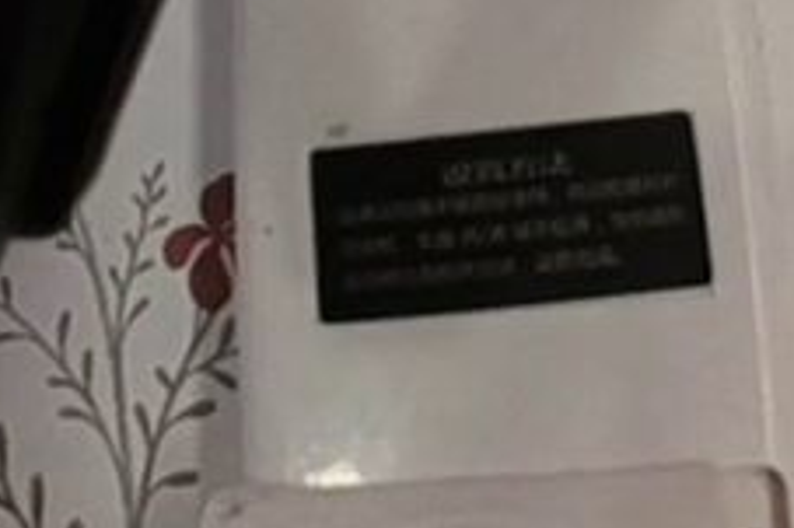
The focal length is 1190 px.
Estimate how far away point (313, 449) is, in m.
0.106
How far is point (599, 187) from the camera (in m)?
0.111
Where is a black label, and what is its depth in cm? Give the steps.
Location: (585, 211)
Edges: (316, 239), (702, 198)
Size in pixels = √((702 - 316)² + (239 - 198)²) = 388 px
Actual size ≈ 3.7 cm
Distance from the camera = focal length · actual size / size in pixels = 1190 · 3.7 / 388 = 11.3 cm
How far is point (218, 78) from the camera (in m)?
0.137
